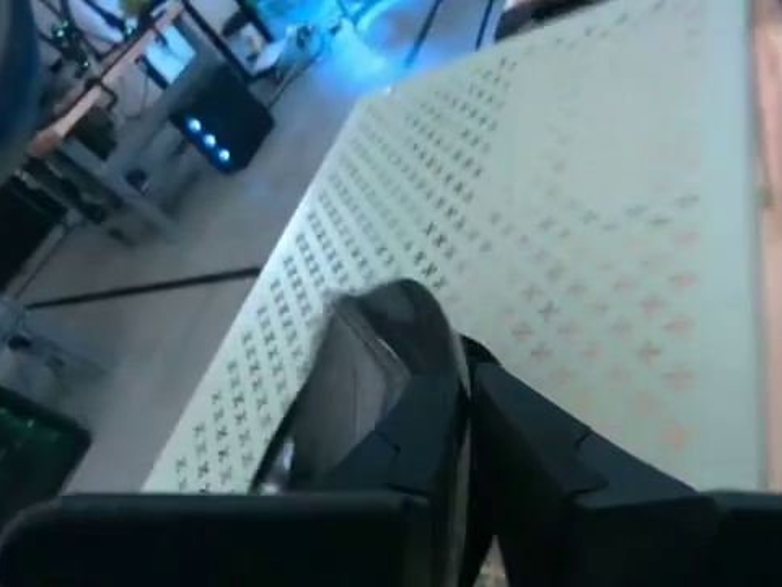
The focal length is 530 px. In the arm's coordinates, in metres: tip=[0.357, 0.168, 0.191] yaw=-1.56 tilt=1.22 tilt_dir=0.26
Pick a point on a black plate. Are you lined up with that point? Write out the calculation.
Black plate: pixel (378, 349)
Going straight down, the gripper lands at: (558, 480)
Gap right in the image ≈ -0.018 m
Gap up in the image ≈ 0.015 m
Image right, in the arm's axes = (cos(yaw), sin(yaw)) = (cos(-1.56), sin(-1.56)) = (0.011, -1.000)
Image up, in the arm's axes = (-sin(yaw), cos(yaw)) = (1.000, 0.011)
Move = gap right * image right + gap up * image up = -0.018 * (0.011, -1.000) + 0.015 * (1.000, 0.011) = (0.015, 0.018) m
New position = tip + move = (0.357, 0.168) + (0.015, 0.018) = (0.372, 0.186) m
Distance to move = sqrt(0.015^2 + 0.018^2) = 0.023 m
Lined up (within 0.02 m)? 0.023 >= 0.02, so no
